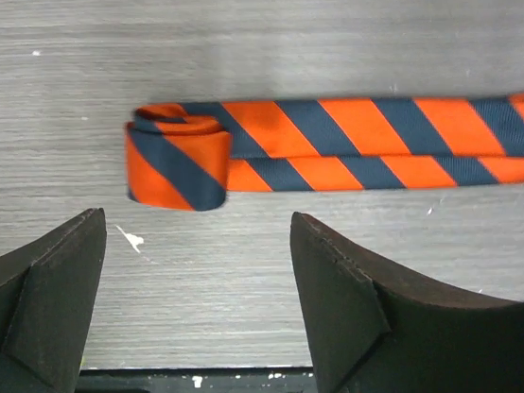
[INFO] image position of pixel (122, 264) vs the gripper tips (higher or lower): lower
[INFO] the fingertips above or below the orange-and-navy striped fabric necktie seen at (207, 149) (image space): below
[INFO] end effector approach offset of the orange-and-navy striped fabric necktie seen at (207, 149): 6 centimetres
